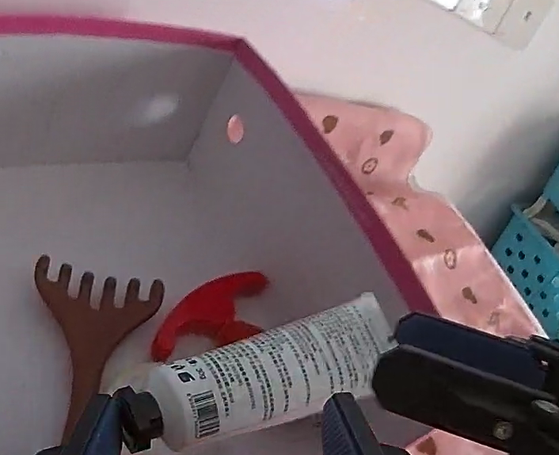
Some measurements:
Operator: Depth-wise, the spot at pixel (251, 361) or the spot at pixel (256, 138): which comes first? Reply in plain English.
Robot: The spot at pixel (251, 361) is the nearer one.
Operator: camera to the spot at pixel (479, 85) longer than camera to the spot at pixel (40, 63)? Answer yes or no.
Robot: Yes
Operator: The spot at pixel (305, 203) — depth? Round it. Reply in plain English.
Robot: About 0.26 meters from the camera.
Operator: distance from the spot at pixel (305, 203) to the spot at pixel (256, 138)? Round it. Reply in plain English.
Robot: Best guess: 0.05 meters.
